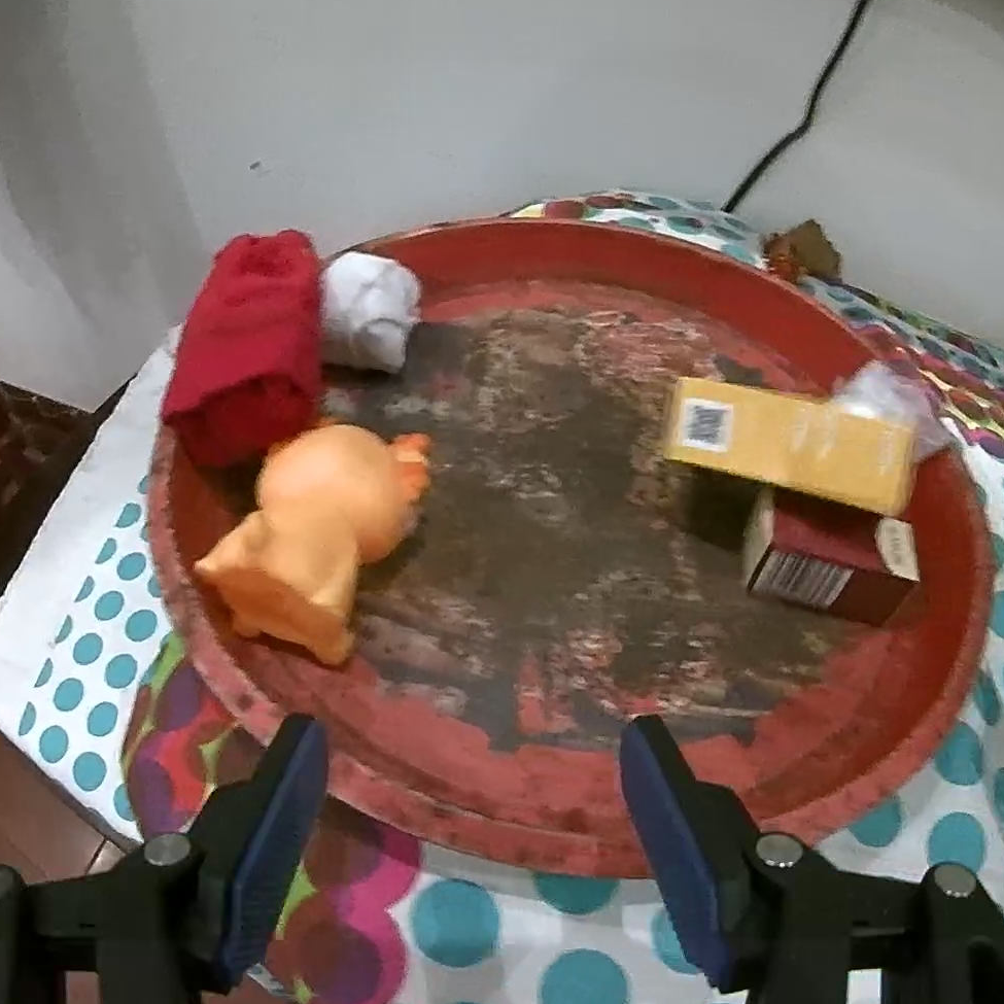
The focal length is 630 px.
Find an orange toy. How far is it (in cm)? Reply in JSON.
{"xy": [336, 492], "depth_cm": 18.7}
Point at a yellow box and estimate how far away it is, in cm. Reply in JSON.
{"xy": [770, 437], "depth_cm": 19.1}
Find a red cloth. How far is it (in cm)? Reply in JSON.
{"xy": [244, 390], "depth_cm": 19.0}
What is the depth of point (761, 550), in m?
0.20
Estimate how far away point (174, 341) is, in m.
0.55
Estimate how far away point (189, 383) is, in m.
0.19
